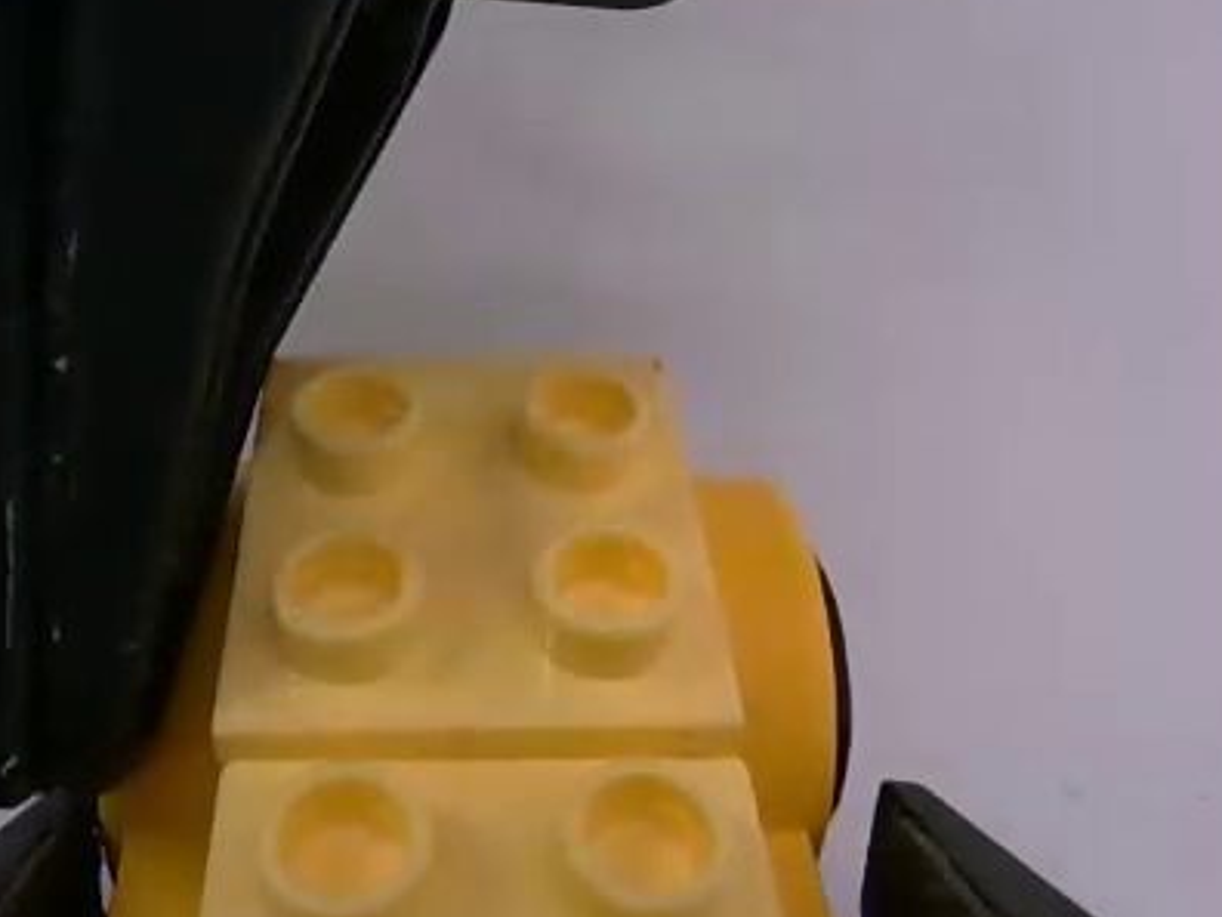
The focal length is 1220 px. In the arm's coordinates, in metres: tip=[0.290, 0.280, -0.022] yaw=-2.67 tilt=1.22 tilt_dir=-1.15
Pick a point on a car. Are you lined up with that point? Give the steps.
Car: pixel (495, 683)
Going straight down, the gripper lands at: (487, 859)
Offset right in the picture: about -0.003 m
Offset up in the picture: about -0.001 m
Picture right, in the arm's axes = (cos(yaw), sin(yaw)) = (cos(-2.67), sin(-2.67)) = (-0.891, -0.454)
Picture up, in the arm's axes = (-sin(yaw), cos(yaw)) = (0.454, -0.891)
Move = offset right * picture right + offset up * picture up = -0.003 * (-0.891, -0.454) + (-0.001) * (0.454, -0.891) = (0.002, 0.002) m
New position = tip + move = (0.290, 0.280) + (0.002, 0.002) = (0.292, 0.282) m
Length of the move = sqrt(0.002^2 + 0.002^2) = 0.003 m
Lined up (within 0.02 m)? 0.003 < 0.02, so yes
